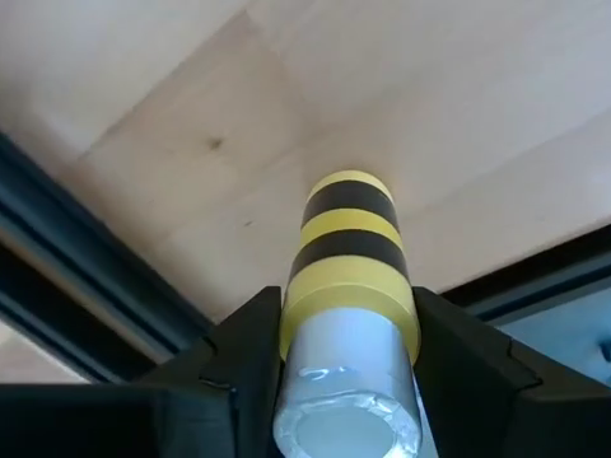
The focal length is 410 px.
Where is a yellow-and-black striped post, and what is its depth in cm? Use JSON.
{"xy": [349, 272], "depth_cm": 8.8}
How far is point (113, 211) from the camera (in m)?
0.18
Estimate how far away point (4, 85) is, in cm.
15.2
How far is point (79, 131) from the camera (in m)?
0.16
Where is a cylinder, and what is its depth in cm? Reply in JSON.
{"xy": [346, 412], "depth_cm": 6.7}
